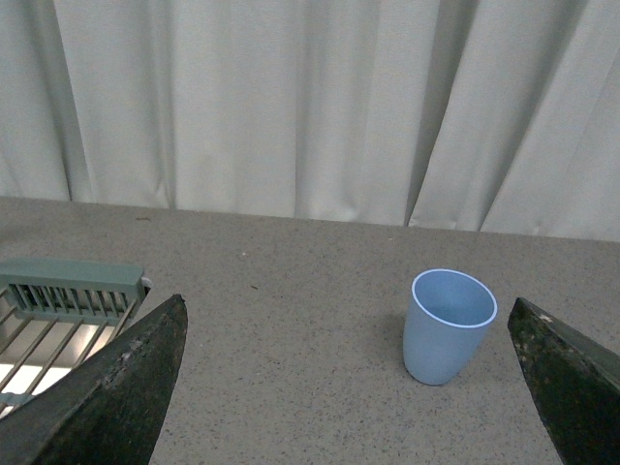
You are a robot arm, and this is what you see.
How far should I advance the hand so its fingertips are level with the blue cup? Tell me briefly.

Measured along the approach axis, the fingertips are short of the blue cup by 24.3cm.

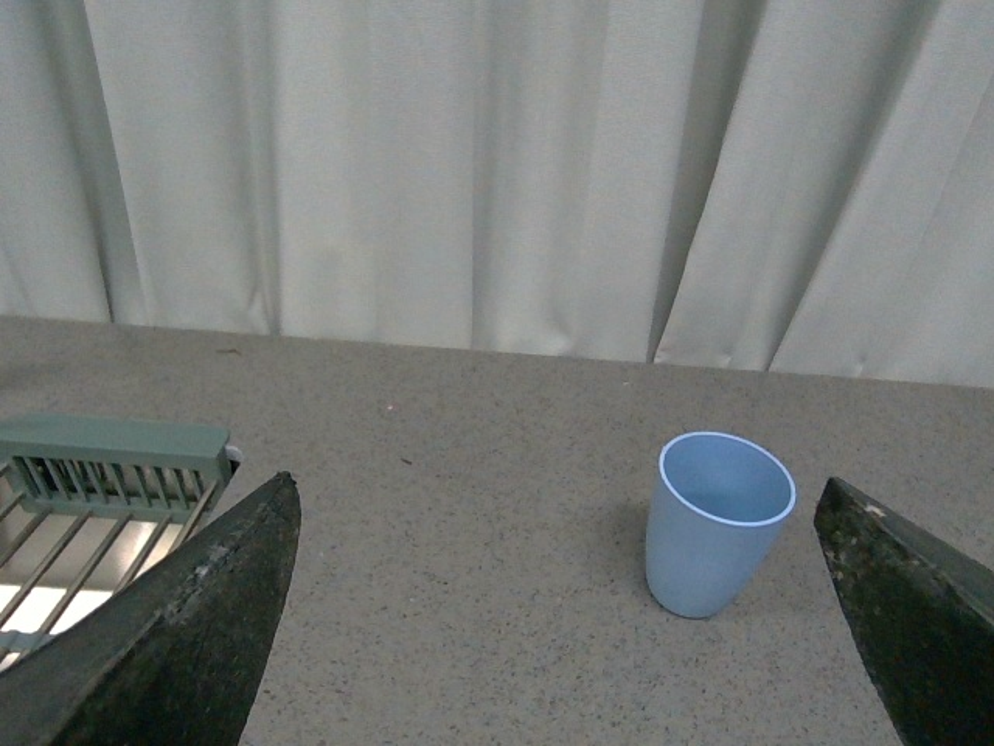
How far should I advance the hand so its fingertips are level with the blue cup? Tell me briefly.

Measured along the approach axis, the fingertips are short of the blue cup by 24.3cm.

